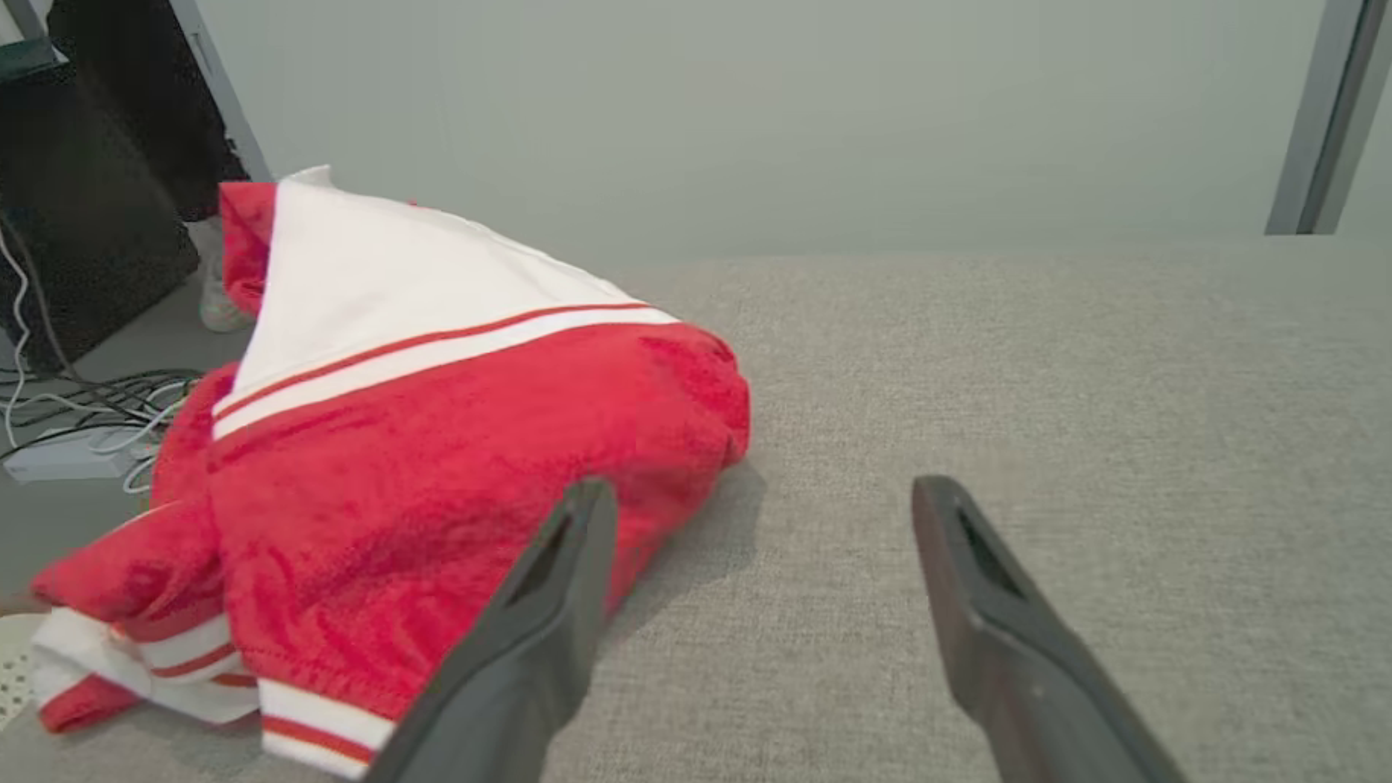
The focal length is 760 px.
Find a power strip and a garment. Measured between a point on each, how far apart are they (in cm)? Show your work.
Power strip: at (61, 461), depth ≈ 99.9 cm
Garment: at (460, 377), depth ≈ 20.3 cm
Gap across the image ≈ 89.9 cm
Depth gap = 99.9 - 20.3 = 79.6 cm
Total distance = √(gap across the image² + depth gap²) = √(89.9² + 79.6²) = 120.1 cm
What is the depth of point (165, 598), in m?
0.170
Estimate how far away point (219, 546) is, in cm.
17.5
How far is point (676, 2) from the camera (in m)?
0.602
